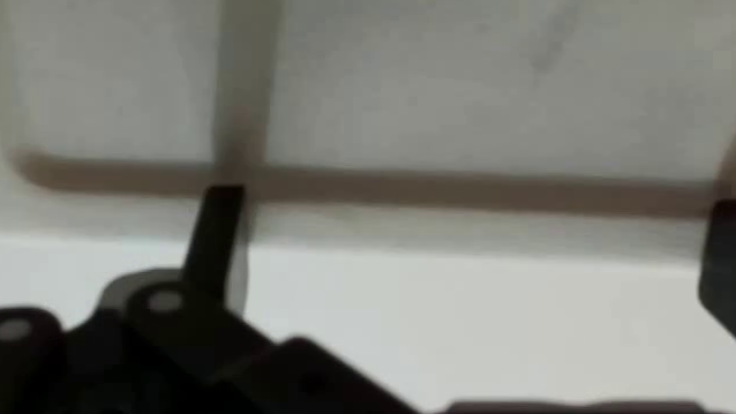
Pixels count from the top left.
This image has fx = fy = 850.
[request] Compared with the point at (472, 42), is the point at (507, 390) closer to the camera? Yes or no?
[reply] No.
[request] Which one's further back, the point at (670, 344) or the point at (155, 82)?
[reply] point at (670, 344)
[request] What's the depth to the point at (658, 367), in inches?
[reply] 11.8
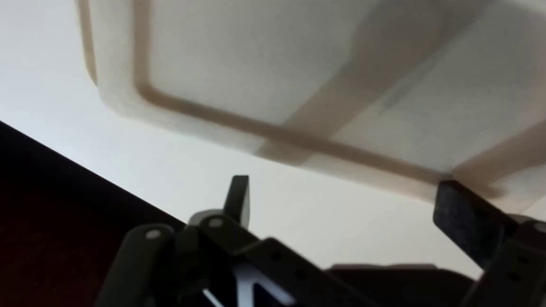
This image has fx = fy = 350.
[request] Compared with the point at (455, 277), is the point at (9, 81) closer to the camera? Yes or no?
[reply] No.
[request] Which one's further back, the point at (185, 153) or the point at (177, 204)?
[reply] point at (177, 204)
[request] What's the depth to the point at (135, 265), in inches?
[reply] 3.7
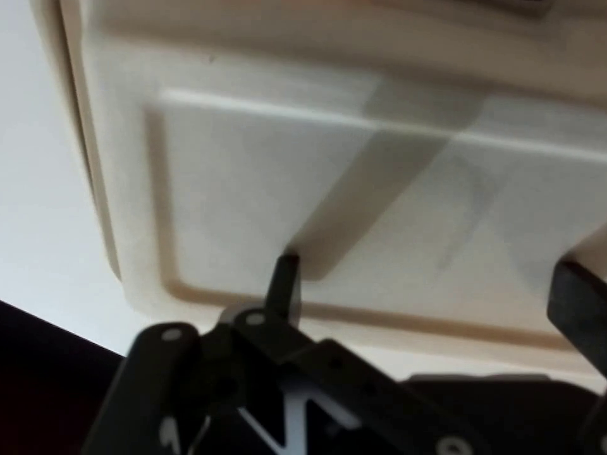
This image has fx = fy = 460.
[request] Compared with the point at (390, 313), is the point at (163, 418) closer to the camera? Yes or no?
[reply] Yes.
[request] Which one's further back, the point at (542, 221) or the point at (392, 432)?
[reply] point at (542, 221)
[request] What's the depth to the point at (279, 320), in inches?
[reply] 4.6
